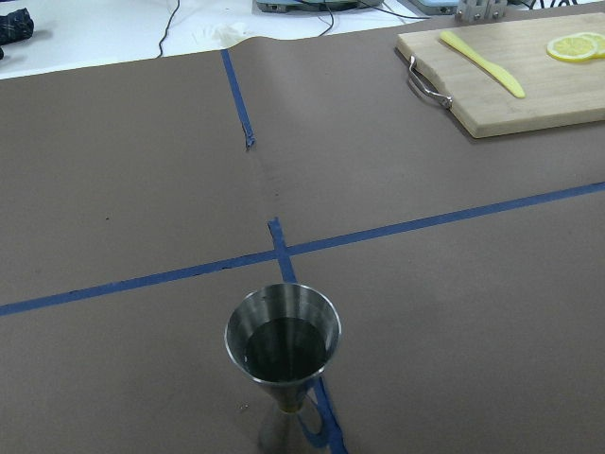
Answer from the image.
The distance between the lens and point (498, 287) is 0.33 m.
The distance between the lens and point (379, 73) is 0.57 m.
Out of point (111, 66) and point (530, 116), the one further from the camera is point (111, 66).
Given point (540, 130) and point (405, 84), the farther one from the lens is point (405, 84).
The z-distance from the camera to point (171, 98) is 0.54 m.
The segment joining point (498, 287) and point (111, 66) has a length of 0.56 m.
